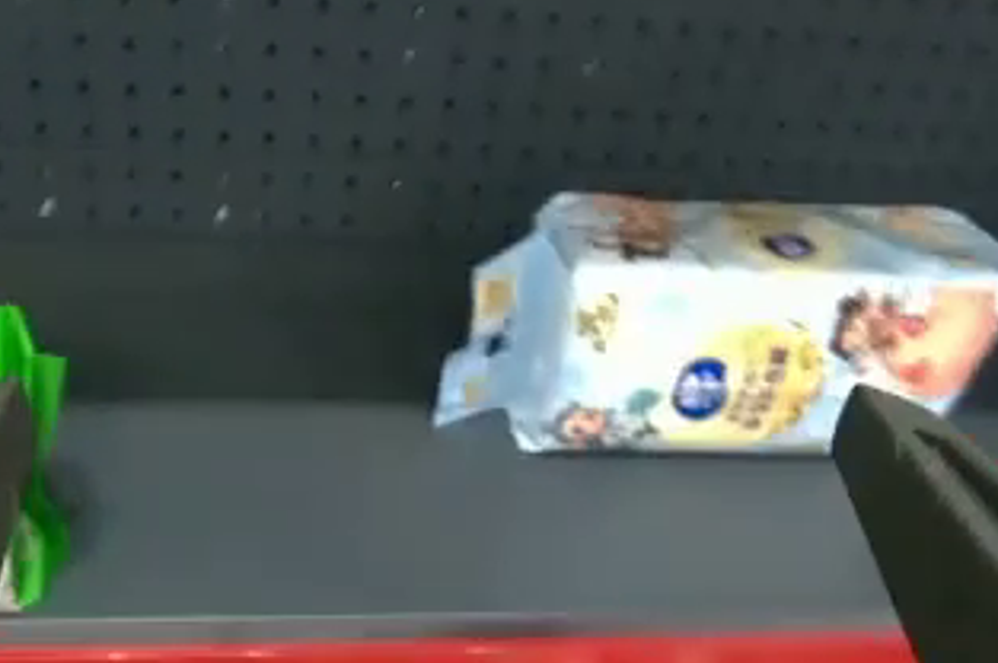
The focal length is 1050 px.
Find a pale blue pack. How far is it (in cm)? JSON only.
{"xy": [687, 323], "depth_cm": 44.1}
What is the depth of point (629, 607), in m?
0.421
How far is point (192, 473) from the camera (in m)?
0.470
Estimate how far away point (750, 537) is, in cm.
45.7
